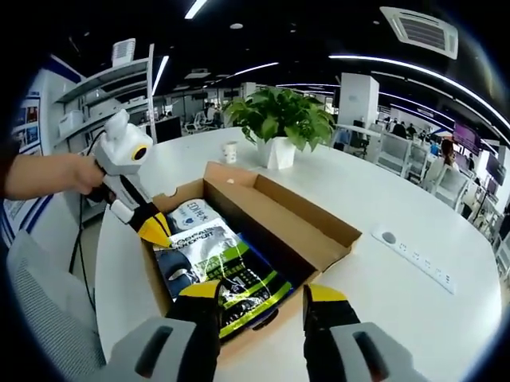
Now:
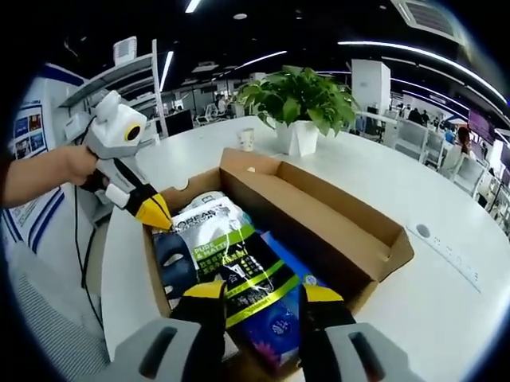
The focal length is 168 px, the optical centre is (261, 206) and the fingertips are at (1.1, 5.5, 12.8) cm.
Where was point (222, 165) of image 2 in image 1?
[206, 176]
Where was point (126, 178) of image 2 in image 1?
[130, 195]
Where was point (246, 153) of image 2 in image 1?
[227, 166]
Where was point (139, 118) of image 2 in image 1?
[145, 139]
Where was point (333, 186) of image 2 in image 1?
[302, 198]
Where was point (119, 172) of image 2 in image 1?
[125, 188]
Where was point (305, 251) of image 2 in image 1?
[267, 249]
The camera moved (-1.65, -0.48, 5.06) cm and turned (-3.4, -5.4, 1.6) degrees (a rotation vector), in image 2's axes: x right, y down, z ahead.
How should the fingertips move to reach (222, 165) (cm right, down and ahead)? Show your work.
Match in image 1: (206, 176)
Lens distortion: small
Without the rotation = (206, 176) rotated by (3.4, 5.4, -1.6) degrees = (222, 168)
Disparity in y = 168 - 165 = 3 px, too small to triangulate
Depth by eye ≈ 29.7 cm
Right of the camera ≈ -7.1 cm
Down from the camera ≈ -7.6 cm
From the fingertips = (right, down, depth) - fingertips = (-7.1, -7.6, 29.7) - (1.1, 5.5, 12.8) = (-8.2, -13.1, 16.9) cm
Would closing now pinch that exact spot? no
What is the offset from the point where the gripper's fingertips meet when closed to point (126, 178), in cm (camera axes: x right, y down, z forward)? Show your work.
Match in image 1: (130, 195)
Lens distortion: too large to triangulate
Depth by eye ≈ 16.1 cm
Right of the camera ≈ -17.2 cm
Down from the camera ≈ -3.5 cm
From the fingertips = (right, down, depth) - fingertips = (-17.2, -3.5, 16.1) - (1.1, 5.5, 12.8) = (-18.3, -9.0, 3.3) cm
Would closing now pinch that exact spot? no
